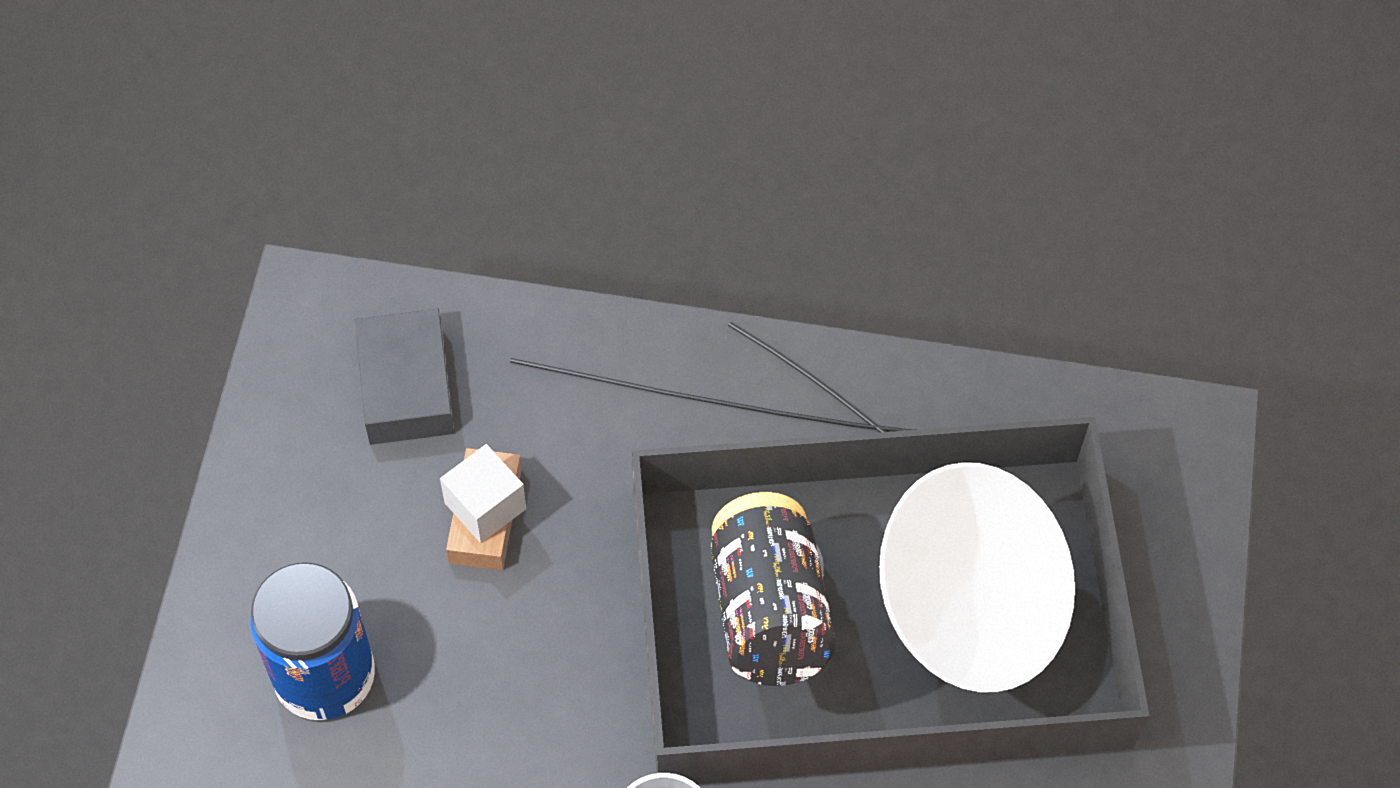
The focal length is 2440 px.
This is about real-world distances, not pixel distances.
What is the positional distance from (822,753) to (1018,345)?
111.9 centimetres

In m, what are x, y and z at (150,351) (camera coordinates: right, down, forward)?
(-0.654, -0.051, 2.901)

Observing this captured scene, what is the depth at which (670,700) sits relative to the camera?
195.5 cm

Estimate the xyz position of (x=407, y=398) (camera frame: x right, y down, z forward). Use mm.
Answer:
(-245, 4, 2039)

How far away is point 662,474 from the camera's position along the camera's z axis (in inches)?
79.16

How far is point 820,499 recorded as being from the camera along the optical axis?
2.040 meters

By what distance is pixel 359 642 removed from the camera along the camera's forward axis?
1878 millimetres

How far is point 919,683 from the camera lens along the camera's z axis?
77.33 inches

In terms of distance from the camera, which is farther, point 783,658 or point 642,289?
point 642,289

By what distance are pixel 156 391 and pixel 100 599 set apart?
0.268 meters

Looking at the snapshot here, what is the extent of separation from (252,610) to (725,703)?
38.5 centimetres

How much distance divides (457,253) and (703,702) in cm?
113.6

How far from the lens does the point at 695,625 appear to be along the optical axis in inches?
78.18

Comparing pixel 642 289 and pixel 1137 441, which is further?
pixel 642 289

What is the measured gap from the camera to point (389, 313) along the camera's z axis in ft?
6.963

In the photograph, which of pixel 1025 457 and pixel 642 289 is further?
pixel 642 289

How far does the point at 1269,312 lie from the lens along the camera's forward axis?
2941mm

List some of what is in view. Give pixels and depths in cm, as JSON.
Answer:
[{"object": "bowl", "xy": [977, 577], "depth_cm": 195.4}]
